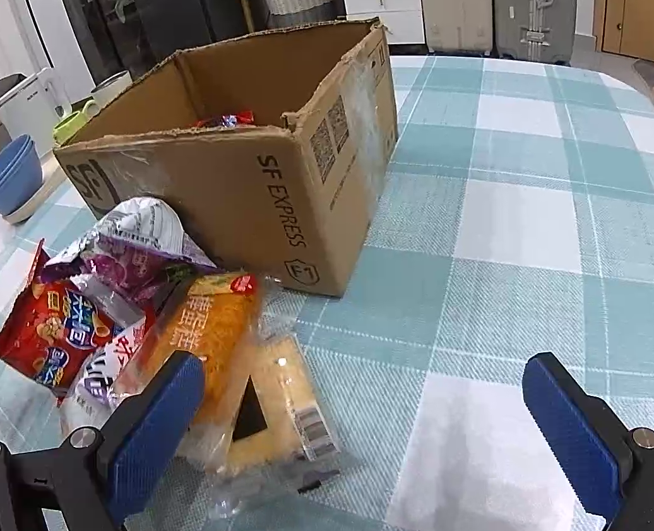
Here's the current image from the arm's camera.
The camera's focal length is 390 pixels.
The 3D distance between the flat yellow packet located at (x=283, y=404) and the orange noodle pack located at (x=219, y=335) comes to 1.9 inches.
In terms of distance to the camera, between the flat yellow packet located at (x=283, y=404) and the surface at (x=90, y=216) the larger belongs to the surface at (x=90, y=216).
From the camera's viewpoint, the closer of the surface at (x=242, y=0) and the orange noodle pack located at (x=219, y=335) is the orange noodle pack located at (x=219, y=335).
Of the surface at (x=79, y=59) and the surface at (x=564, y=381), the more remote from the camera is the surface at (x=79, y=59).
